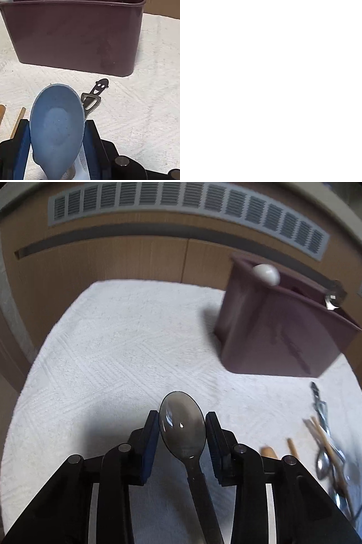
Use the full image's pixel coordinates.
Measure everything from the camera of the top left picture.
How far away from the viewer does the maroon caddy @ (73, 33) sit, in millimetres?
approximately 220 mm

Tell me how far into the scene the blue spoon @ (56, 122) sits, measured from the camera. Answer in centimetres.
approximately 11.2 cm

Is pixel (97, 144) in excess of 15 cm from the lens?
no

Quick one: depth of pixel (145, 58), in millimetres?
approximately 280 mm

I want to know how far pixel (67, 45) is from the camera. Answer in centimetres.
approximately 23.6 cm

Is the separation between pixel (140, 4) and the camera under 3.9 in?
no

